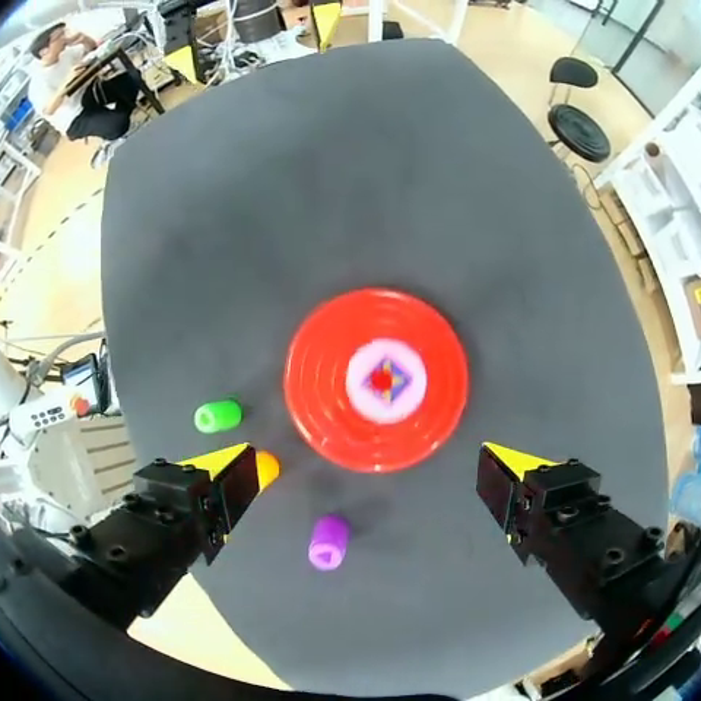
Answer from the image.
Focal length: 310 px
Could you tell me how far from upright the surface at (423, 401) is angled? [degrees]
87°
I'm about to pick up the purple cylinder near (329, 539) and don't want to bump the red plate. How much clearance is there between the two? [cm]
6.0 centimetres
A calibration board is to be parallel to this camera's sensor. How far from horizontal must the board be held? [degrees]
7°
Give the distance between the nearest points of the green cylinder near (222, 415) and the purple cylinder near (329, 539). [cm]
12.3 centimetres
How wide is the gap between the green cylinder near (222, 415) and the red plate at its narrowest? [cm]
5.2 centimetres
